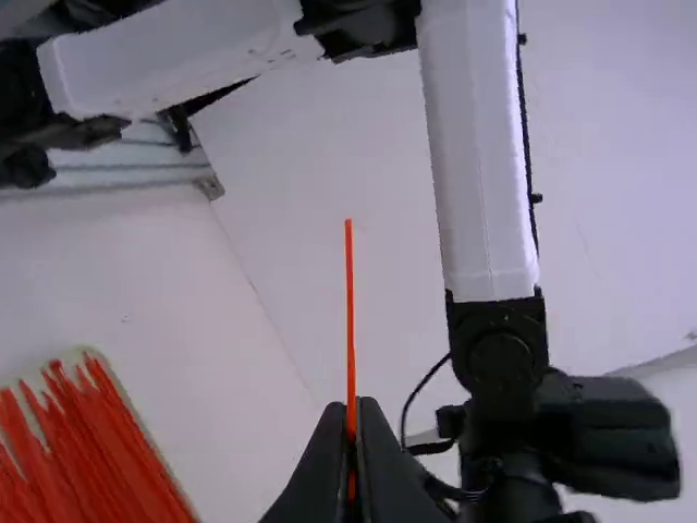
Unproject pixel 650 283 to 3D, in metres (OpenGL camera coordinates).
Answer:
(0.534, -0.031, -0.751)

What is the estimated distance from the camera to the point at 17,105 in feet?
0.969

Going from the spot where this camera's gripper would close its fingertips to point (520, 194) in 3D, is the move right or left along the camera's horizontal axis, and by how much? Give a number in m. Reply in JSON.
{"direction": "right", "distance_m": 0.098}

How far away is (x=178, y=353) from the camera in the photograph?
590 millimetres

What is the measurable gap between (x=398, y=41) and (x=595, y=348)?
2.407 feet

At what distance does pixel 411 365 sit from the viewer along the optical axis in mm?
861

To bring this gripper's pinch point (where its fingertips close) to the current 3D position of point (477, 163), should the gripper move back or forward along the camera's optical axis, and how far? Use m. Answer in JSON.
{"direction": "forward", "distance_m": 0.150}

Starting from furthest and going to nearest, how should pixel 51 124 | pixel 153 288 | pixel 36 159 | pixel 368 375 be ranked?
pixel 368 375, pixel 153 288, pixel 36 159, pixel 51 124

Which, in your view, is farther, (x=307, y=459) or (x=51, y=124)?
(x=51, y=124)

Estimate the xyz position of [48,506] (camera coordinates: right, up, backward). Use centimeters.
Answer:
(-25.7, -20.4, -36.1)

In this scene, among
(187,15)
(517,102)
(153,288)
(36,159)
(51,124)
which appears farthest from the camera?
(153,288)

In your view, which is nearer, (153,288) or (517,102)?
(517,102)

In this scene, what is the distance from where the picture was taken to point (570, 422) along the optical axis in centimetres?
26.2

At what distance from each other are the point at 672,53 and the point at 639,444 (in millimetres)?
686

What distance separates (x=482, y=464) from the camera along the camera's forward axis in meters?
0.257

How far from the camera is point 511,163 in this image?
243mm

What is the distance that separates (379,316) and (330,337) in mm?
110

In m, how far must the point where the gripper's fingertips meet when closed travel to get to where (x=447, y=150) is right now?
0.194

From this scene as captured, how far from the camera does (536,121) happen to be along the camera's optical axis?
28.29 inches

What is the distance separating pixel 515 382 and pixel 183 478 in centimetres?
43.5

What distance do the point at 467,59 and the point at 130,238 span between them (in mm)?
518

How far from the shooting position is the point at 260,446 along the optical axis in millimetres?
681

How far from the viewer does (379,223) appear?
80.0 cm

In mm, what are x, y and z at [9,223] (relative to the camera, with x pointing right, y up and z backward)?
(-350, 44, -435)

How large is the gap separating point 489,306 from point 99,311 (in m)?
0.449

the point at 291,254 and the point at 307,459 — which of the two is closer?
the point at 307,459

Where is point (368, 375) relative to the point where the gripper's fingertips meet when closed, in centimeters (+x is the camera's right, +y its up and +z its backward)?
(3.8, -18.9, -78.4)
